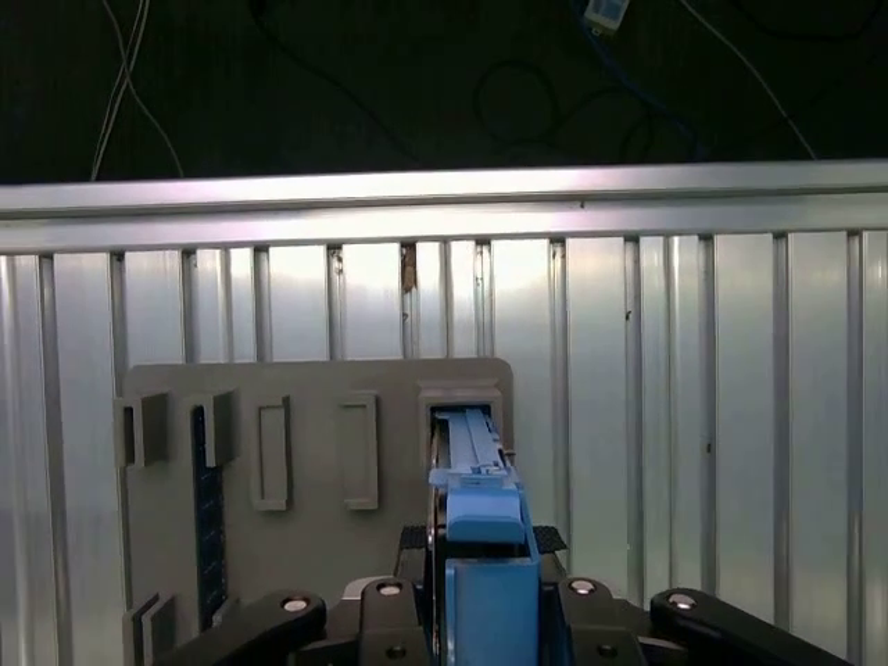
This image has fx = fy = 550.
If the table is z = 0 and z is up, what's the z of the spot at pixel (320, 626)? 19.5cm
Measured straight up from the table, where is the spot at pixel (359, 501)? 2.0cm
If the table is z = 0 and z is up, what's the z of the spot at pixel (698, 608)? 19.2cm
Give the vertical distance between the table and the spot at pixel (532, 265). 0.0cm
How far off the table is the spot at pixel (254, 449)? 1.8cm
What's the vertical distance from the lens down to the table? 29.7cm
